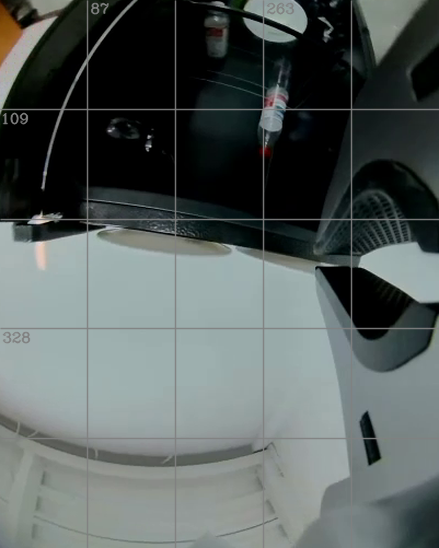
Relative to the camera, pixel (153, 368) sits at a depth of 63.1 cm.
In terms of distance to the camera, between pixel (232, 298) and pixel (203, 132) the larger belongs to pixel (232, 298).
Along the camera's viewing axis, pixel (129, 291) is 51.1 cm out.
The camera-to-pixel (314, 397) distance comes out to 68.9 cm.
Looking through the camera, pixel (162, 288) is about 52.8 cm away.
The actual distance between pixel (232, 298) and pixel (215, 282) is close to 8.9 cm.
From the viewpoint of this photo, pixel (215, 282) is 55.6 cm away.
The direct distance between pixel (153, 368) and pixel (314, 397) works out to 81.1 cm.
